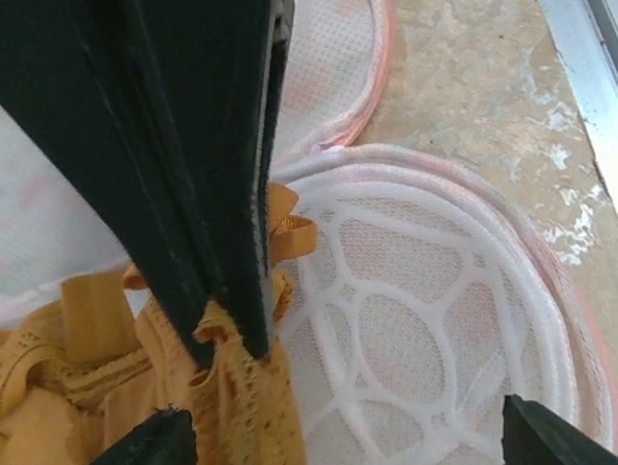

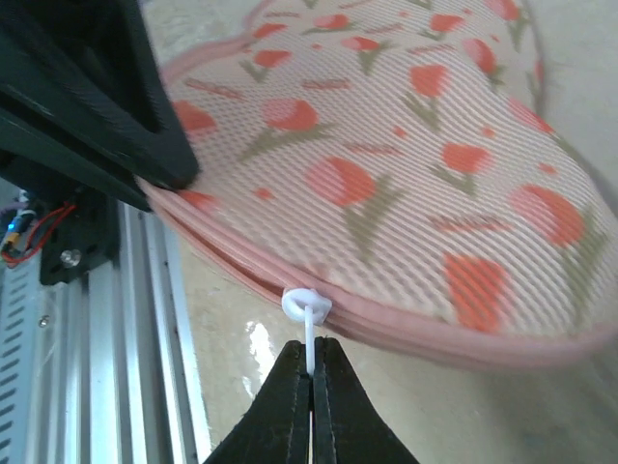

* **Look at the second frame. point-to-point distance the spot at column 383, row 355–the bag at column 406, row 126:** 11.2cm
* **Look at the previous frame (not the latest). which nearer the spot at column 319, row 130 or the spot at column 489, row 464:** the spot at column 489, row 464
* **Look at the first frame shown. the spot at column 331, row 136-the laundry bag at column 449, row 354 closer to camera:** the laundry bag at column 449, row 354
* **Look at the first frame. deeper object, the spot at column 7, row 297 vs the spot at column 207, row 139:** the spot at column 7, row 297
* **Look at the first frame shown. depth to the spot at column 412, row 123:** 23.2cm
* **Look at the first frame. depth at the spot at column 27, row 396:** 21.3cm
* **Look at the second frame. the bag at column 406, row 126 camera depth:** 15.2cm
